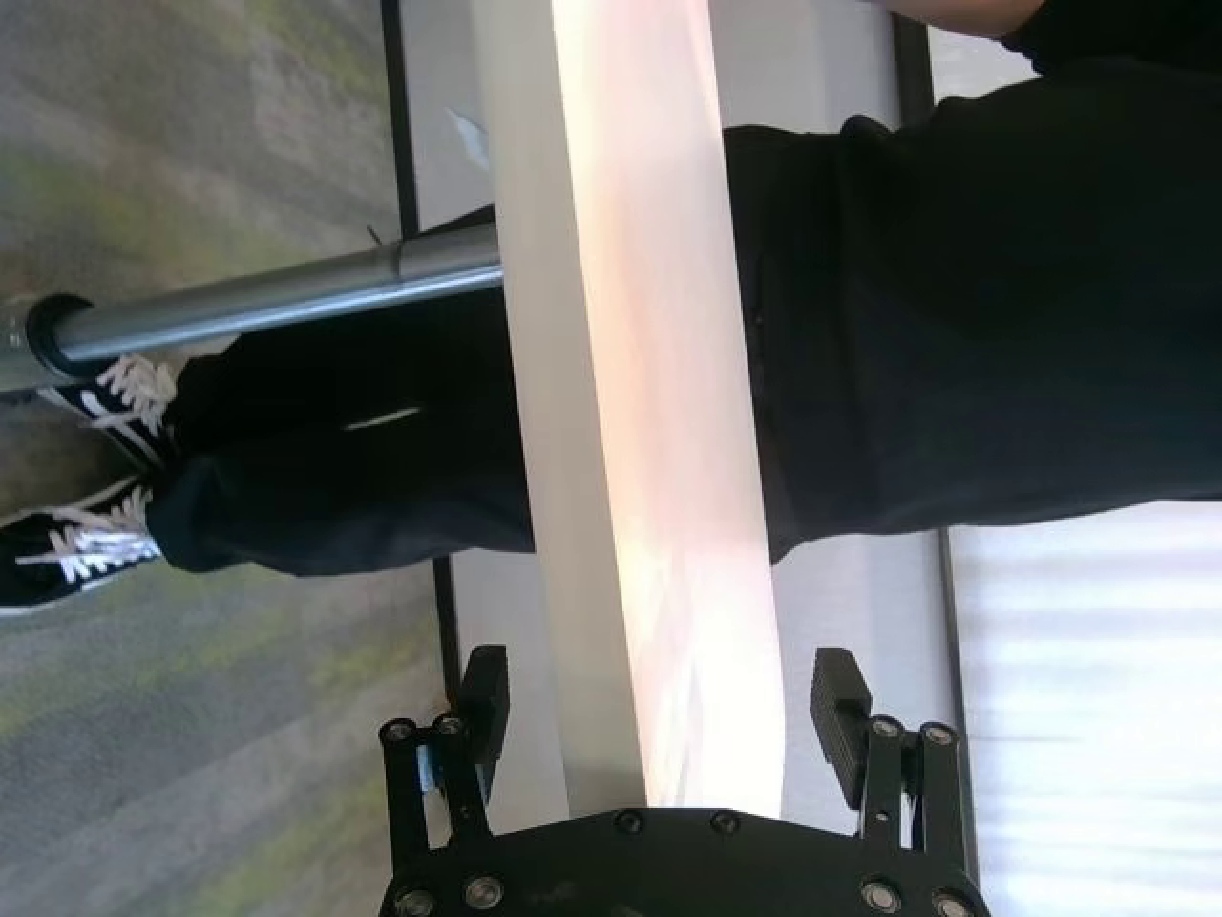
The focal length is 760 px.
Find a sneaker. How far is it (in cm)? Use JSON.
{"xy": [62, 553], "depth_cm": 77.3}
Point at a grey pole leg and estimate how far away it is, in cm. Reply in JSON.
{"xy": [58, 339], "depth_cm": 40.7}
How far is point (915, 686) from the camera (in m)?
1.343
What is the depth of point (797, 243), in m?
0.562
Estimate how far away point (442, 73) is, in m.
1.562
